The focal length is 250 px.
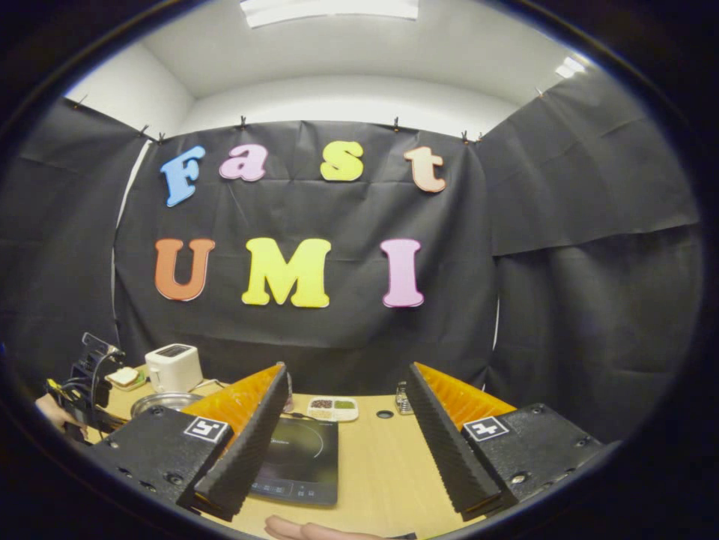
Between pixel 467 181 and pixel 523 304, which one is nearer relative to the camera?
pixel 523 304

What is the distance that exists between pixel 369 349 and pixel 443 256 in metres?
0.532

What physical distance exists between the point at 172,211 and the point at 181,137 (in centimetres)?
65.9

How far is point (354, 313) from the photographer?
2.999 feet

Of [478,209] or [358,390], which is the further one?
[478,209]

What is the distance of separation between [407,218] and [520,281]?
0.561 m

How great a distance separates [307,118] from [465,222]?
1.083 metres

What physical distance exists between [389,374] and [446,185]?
39.16 inches

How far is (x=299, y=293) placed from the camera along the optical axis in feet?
3.031

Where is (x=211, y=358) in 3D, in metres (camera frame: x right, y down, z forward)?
(-0.627, 0.426, 0.818)

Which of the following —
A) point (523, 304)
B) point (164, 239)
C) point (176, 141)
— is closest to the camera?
point (523, 304)

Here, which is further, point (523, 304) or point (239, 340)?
point (239, 340)

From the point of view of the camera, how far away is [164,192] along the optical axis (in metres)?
0.876

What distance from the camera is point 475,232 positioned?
0.971 m

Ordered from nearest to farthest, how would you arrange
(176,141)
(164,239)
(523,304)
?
(523,304) < (164,239) < (176,141)

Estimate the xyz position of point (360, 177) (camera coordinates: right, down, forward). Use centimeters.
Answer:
(1.1, -48.9, 104.3)

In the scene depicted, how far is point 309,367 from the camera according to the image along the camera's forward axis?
2.839ft

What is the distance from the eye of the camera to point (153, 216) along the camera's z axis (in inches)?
33.29

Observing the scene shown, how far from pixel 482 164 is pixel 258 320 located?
1.362 meters

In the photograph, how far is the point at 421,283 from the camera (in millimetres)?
939

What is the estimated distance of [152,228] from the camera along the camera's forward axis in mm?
835

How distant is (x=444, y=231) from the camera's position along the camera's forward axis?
3.179 ft

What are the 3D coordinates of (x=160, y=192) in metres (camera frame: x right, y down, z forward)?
(-1.035, -0.480, 0.872)
